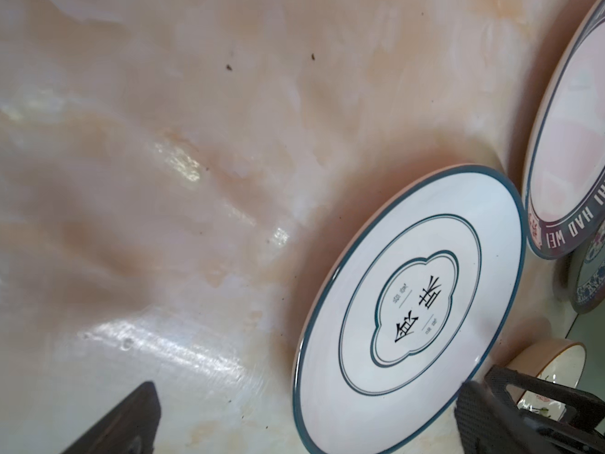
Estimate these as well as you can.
[request] The surface at (545, 292) and the surface at (25, 18): which one is nearer to the camera?
[reply] In the comparison between the surface at (545, 292) and the surface at (25, 18), the closer to the camera is the surface at (25, 18).
[request] The surface at (465, 159) nearer to the lens than the surface at (243, 179)? Return a boolean.
[reply] False
[request] Which one is closer to the lens, the surface at (244, 351) or the surface at (490, 307), in this image?
[reply] Out of the surface at (244, 351) and the surface at (490, 307), closest to the camera is the surface at (244, 351).
[request] distance camera the surface at (346, 95)
[reply] In this image, the depth of the surface at (346, 95) is roughly 0.125 m.
[request] Taking depth into account, what's the distance between the surface at (244, 351) and the surface at (490, 307)?
[reply] distance from the surface at (244, 351) to the surface at (490, 307) is roughly 0.184 m
